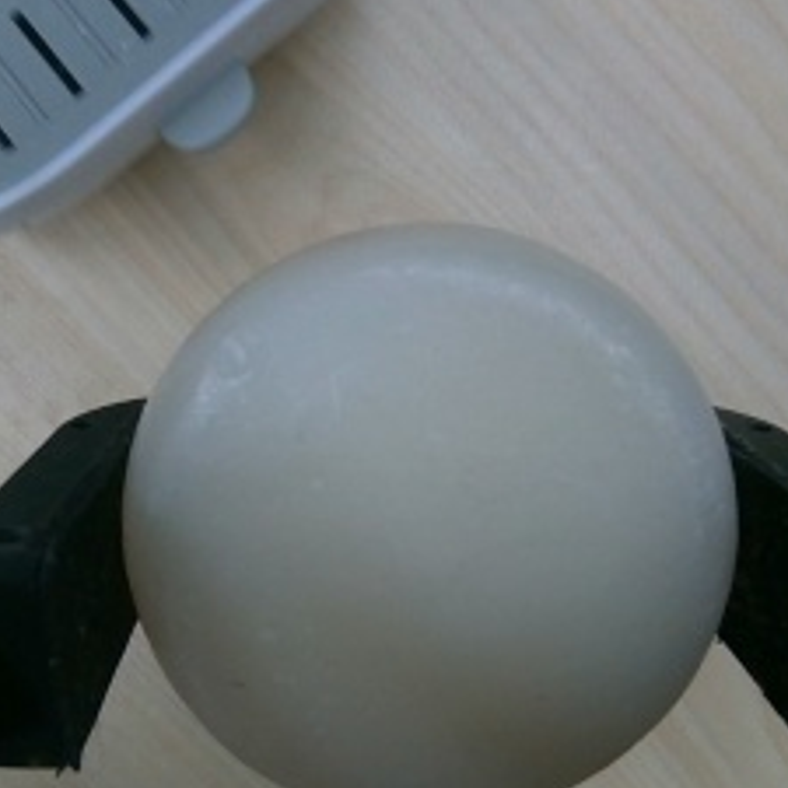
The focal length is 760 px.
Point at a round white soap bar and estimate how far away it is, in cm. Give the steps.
Pixel: (432, 492)
Opposite edges: (127, 523), (733, 523)
Span in the image = 733 - 127 = 606 px
Physical span: about 6.2 cm
Distance from the camera = focal length * physical span / span in the image = 760 * 6.2 / 606 = 7.8 cm
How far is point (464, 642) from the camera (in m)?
0.07
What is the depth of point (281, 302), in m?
0.07
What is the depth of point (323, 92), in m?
0.18
